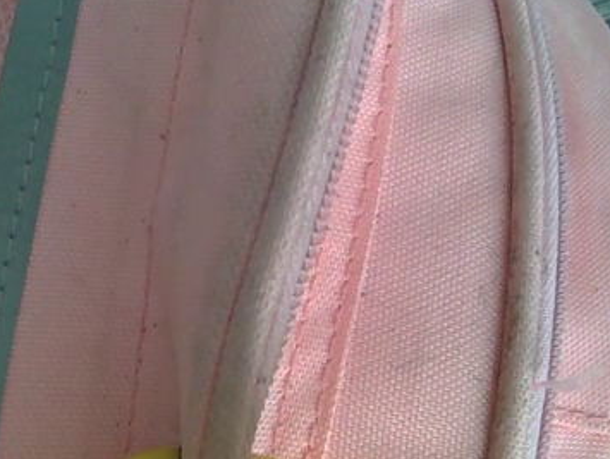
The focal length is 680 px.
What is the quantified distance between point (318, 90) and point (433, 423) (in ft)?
0.175

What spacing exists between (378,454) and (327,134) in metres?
0.049

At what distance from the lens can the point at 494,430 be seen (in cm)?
10.6

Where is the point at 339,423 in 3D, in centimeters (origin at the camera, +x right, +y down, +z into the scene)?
(0.5, 2.8, 9.7)

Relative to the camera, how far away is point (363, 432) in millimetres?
99

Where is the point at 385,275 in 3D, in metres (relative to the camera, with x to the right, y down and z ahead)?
(0.012, 0.007, 0.102)

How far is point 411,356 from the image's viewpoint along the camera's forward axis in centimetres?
10.3

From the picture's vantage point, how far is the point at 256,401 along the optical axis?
7.5 cm

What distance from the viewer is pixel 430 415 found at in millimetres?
103

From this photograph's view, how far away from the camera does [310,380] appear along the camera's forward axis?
0.093 metres

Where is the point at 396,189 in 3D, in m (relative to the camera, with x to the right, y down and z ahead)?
(0.013, -0.006, 0.103)

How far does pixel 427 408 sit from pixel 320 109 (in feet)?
0.161

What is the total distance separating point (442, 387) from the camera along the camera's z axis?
0.105 meters

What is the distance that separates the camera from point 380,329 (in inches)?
3.99

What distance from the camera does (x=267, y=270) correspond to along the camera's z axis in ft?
0.248
